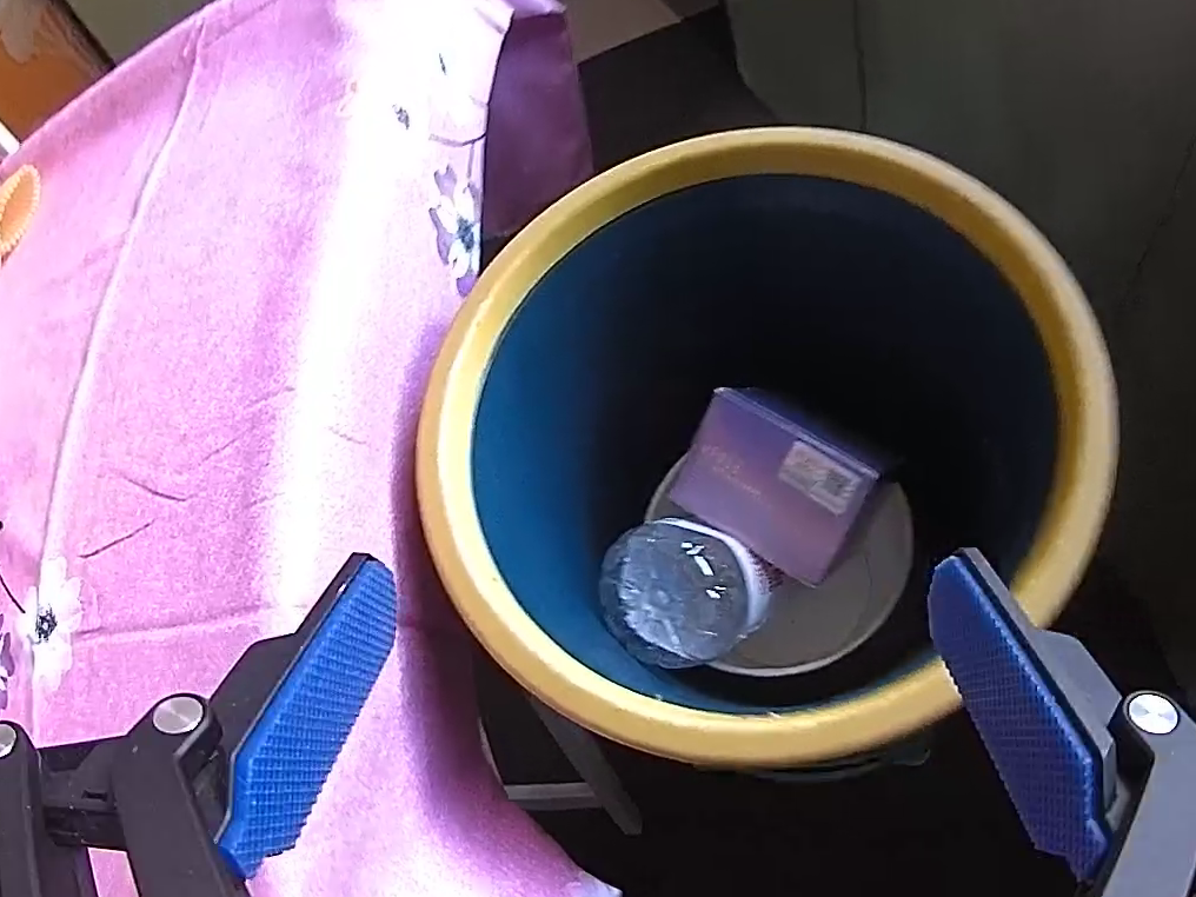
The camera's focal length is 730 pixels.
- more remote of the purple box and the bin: The purple box.
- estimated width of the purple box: 0.077 metres.
